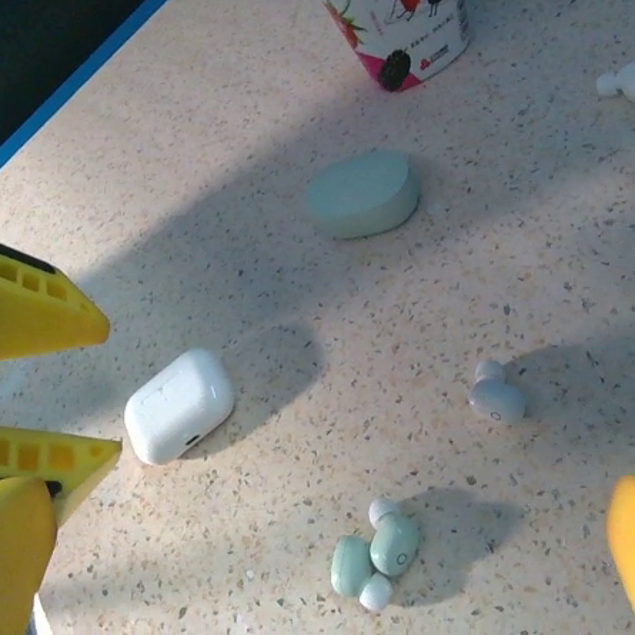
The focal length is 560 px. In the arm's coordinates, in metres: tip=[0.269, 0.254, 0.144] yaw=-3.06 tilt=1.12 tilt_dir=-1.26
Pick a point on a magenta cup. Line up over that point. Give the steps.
Magenta cup: pixel (395, 6)
Going straight down, the gripper lands at: (491, 596)
Error right in the image ≈ 0.011 m (measured parallel to the ground, though from here the point appears left of the landing spot)
Error up in the image ≈ 0.271 m
Image right, in the arm's axes = (cos(yaw), sin(yaw)) = (cos(-3.06), sin(-3.06)) = (-0.997, -0.082)
Image up, in the arm's axes = (-sin(yaw), cos(yaw)) = (0.082, -0.997)
Move = error right × image right + error up × image up = 0.011 × (-0.997, -0.082) + 0.271 × (0.082, -0.997) = (0.011, -0.271) m
Goal = tip + move = (0.269, 0.254) + (0.011, -0.271) = (0.280, -0.017) m
Length of the move = √(0.011² + (-0.271)²) = 0.271 m
Lined up before moving (within 0.02 m)? 0.271 ≥ 0.02, so no
